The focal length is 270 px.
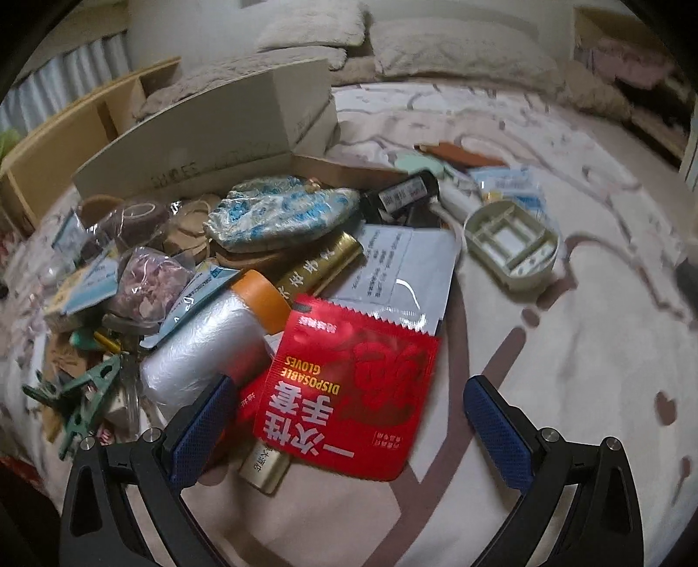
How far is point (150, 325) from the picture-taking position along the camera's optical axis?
4.36 inches

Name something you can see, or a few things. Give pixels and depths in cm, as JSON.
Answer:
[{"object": "bedspread", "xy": [567, 349], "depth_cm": 11.5}, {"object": "white pouch", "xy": [393, 266], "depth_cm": 13.7}, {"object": "pale oval dish", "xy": [513, 244], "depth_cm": 14.9}, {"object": "cream box", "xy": [210, 131], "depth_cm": 16.2}, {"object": "blue-patterned purse", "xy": [284, 210], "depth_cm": 14.7}, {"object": "gold tube", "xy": [264, 473], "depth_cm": 9.4}]

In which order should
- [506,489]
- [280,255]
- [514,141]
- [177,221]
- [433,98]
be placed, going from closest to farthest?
[506,489]
[280,255]
[177,221]
[514,141]
[433,98]

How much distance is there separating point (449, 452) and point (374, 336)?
0.061m

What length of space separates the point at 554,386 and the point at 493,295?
0.065 meters

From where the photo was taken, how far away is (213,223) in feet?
0.537

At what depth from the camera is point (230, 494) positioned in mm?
91

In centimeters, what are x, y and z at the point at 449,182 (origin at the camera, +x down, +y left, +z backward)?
(-11.1, -9.3, -22.5)

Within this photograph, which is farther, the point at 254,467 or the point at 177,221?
the point at 177,221

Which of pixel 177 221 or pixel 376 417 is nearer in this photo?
pixel 376 417

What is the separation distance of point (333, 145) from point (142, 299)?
285 millimetres

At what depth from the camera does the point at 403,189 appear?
0.170m

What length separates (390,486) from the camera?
91 millimetres

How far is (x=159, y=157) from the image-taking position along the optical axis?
0.570 feet

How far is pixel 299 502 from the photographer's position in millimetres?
89

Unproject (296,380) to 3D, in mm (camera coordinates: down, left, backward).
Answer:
(32, 21, -101)

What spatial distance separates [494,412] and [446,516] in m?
0.050

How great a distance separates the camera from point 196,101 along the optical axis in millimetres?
139
